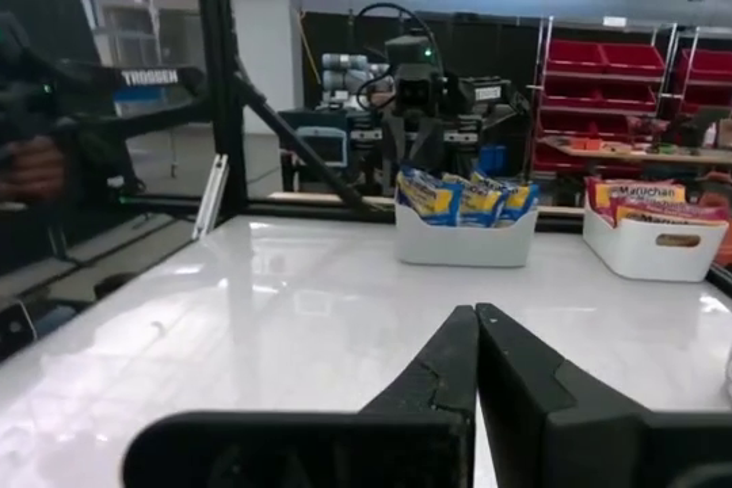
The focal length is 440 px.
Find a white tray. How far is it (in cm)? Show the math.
Location: (452, 246)
Edges: (396, 233), (530, 240)
Size in the image = √((530 - 396)² + (240 - 233)²) = 134 px
True size ≈ 17.9 cm
Depth = focal length · true size / size in the image = 440 · 17.9 / 134 = 58.8 cm
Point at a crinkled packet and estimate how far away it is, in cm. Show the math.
Location: (429, 194)
Edges: (397, 188), (459, 209)
Size in the image = √((459 - 397)² + (209 - 188)²) = 65 px
True size ≈ 8.4 cm
Depth = focal length · true size / size in the image = 440 · 8.4 / 65 = 56.9 cm
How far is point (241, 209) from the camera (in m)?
0.756
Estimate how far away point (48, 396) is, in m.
0.318
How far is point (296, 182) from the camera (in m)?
2.908
